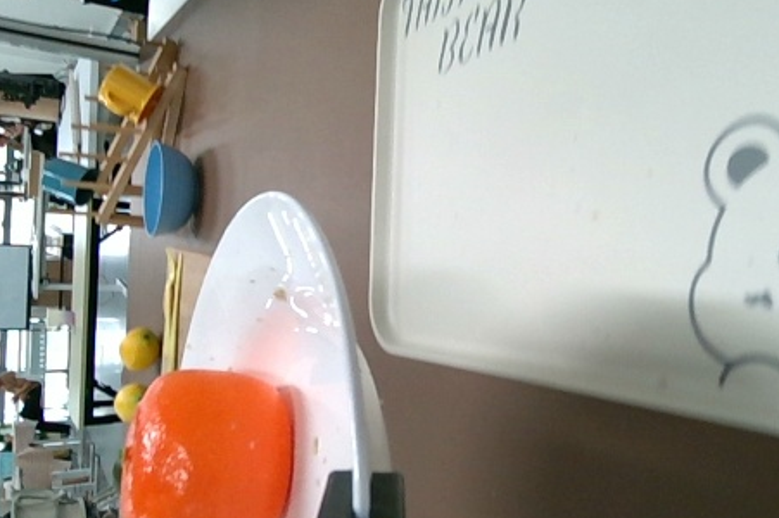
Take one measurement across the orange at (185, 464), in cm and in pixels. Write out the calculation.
Real size ≈ 5.6 cm
Opposite edges: (125, 459), (291, 473)
Size in pixels = √((291 − 125)² + (473 − 459)²) = 167 px
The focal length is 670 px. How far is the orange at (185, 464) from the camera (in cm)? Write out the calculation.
Distance from the camera = focal length × real size / size in pixels = 670 × 5.6 / 167 = 22.5 cm
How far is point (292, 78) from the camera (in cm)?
64.7
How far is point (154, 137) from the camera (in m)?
1.091
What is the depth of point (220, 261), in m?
0.276
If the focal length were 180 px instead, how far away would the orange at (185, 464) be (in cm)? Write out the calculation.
Distance from the camera = focal length × real size / size in pixels = 180 × 5.6 / 167 = 6.0 cm
